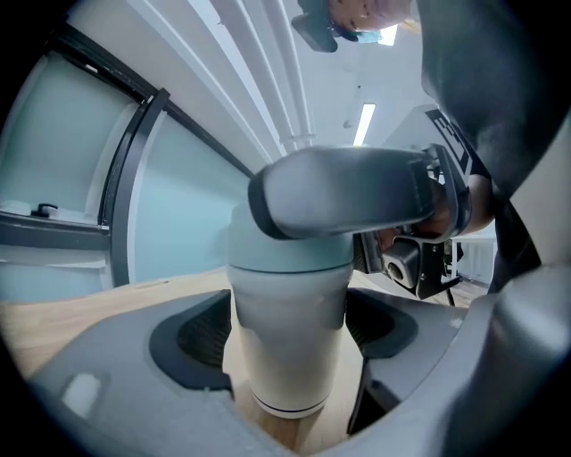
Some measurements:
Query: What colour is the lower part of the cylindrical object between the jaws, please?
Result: White or cream
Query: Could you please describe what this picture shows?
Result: A wide-angle view from a gripper shows its grey jaws around a two-toned cylindrical container above a wooden surface, with glass panels and ceiling lights in the background.
Query: For this photo, is the lid at (285, 254) or point (217, 214) closer to the camera?
Result: The lid at (285, 254).
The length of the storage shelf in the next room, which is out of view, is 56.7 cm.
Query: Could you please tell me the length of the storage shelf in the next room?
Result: The storage shelf in the next room is 56.7 cm long.
Query: What depth would a depth sensor at the camera report for point (275, 137)? Report lengths in inches.
Result: 56.5 inches.
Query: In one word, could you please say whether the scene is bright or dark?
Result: Bright
Query: Please tell me the depth of point (212, 238) as seen from the camera. Report lengths in inches.
Result: 44.8 inches.
Query: How far from the camera would you say point (396, 274) is? Report lengths in inches.
Result: 3.8 inches.
